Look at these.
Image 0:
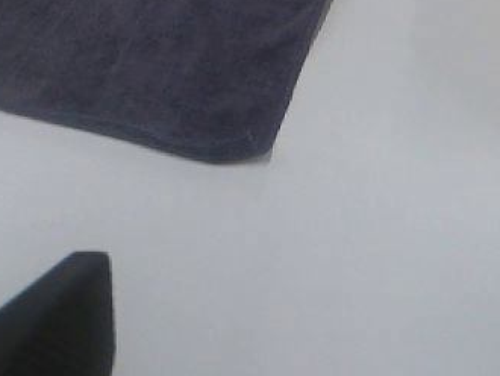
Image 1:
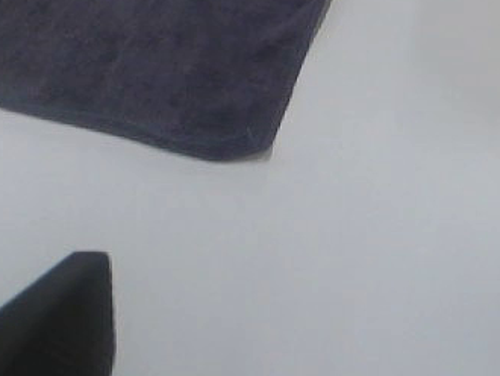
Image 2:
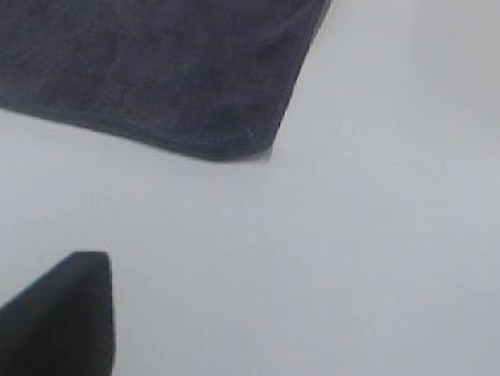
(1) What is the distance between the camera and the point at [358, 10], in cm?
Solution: 51.4 cm
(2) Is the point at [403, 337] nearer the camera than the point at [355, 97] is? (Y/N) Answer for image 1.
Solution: Y
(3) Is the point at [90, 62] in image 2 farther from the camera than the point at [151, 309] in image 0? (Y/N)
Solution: Y
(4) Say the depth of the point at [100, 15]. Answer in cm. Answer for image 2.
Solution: 51.6 cm
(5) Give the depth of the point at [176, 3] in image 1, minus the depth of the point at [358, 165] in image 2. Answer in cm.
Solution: 8.2 cm
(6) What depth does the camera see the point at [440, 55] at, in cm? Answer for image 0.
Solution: 49.0 cm
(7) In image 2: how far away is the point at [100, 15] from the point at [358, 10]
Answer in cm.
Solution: 17.6 cm
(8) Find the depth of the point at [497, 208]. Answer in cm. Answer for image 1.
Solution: 41.7 cm
